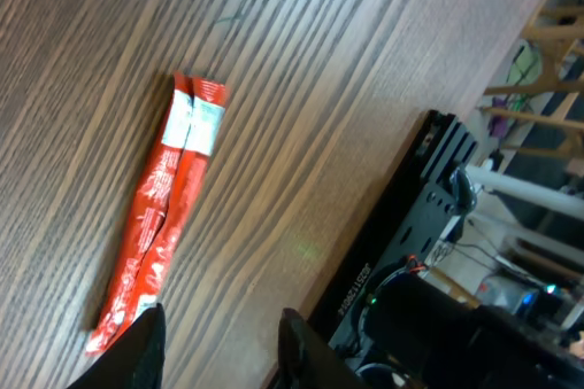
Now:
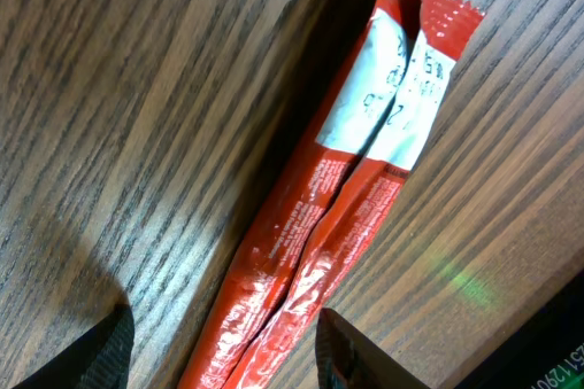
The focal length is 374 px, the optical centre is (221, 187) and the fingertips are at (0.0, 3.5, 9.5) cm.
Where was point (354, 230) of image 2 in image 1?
[188, 185]
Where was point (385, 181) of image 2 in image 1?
[197, 160]
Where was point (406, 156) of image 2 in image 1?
[204, 147]
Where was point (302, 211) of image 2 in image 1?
[161, 175]
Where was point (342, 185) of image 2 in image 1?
[178, 163]
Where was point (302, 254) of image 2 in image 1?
[165, 198]
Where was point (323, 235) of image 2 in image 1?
[174, 188]
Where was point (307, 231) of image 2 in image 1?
[166, 185]
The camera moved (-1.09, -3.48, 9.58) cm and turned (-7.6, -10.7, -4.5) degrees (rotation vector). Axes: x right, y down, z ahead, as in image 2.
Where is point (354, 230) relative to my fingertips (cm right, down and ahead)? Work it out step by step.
Same point in image 1: (188, 185)
Lens distortion: small
Without the rotation = (188, 185) rotated by (7.6, 10.7, 4.5) degrees = (260, 135)
Parallax in y = 135 - 230 = -95 px
Pixels from centre = 135 - 187 = -52 px
Depth = (focal length * move down - pixels from centre * move ahead) / parallax = (374 * (-3.48) - (-52) * 9.58) / (-95) = (-1301.52 - (-498.16)) / (-95) = -803.36 / (-95) = 8.5 cm
Right of the camera = (x - centre x) * depth / focal length = (354 - 221) * 8.5 / 374 = 3.0 cm
Down from the camera = (y - centre y) * depth / focal length = (230 - 187) * 8.5 / 374 = 1.0 cm
From the fingertips = (right, down, depth) - fingertips = (3.0, 1.0, 8.5) - (0.0, 3.5, 9.5) = (3.0, -2.5, -1.0) cm
Would the fingertips close on that exact spot? no
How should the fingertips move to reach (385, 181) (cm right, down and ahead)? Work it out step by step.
Same point in image 1: (197, 160)
Lens distortion: small
Without the rotation = (197, 160) rotated by (7.6, 10.7, 4.5) degrees = (272, 110)
Parallax in x = 272 - 385 = -113 px
Pixels from centre = 272 - 221 = 51 px
Depth = (focal length * move right - pixels from centre * move ahead) / parallax = (374 * (-1.09) - 51 * 9.58) / (-113) = (-407.66 - 488.58) / (-113) = -896.24 / (-113) = 7.9 cm
Right of the camera = (x - centre x) * depth / focal length = (385 - 221) * 7.9 / 374 = 3.5 cm
Down from the camera = (y - centre y) * depth / focal length = (181 - 187) * 7.9 / 374 = -0.1 cm
From the fingertips = (right, down, depth) - fingertips = (3.5, -0.1, 7.9) - (0.0, 3.5, 9.5) = (3.5, -3.6, -1.6) cm
Would the fingertips close on that exact spot? no
